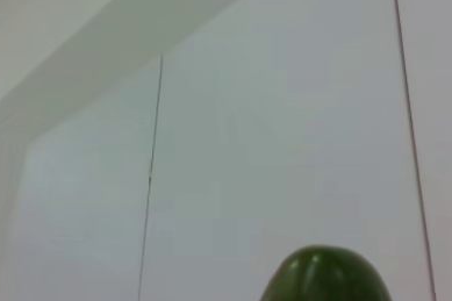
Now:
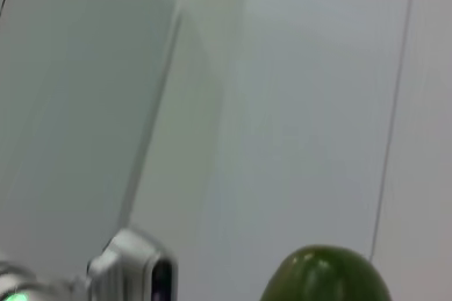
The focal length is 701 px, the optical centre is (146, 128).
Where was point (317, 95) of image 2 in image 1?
out of view
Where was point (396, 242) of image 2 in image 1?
out of view
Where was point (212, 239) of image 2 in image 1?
out of view
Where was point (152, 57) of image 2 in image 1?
out of view
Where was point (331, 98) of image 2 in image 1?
out of view
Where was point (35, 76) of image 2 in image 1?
out of view
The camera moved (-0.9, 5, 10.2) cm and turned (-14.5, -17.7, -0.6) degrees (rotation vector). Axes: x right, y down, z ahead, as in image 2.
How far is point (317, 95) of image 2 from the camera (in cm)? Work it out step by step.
In image 1: out of view, so can't triangulate
Depth ≈ 88.6 cm
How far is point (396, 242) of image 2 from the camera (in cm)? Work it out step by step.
In image 1: out of view, so can't triangulate
Depth ≈ 67.8 cm
